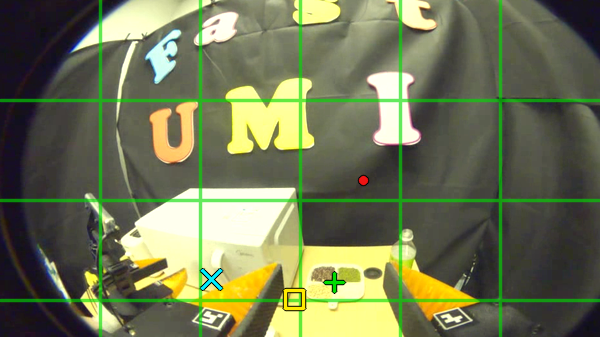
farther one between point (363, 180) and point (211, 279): Point (363, 180).
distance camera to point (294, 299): 44.0 centimetres.
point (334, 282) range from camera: 48.6 centimetres.
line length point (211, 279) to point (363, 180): 60.8 centimetres.
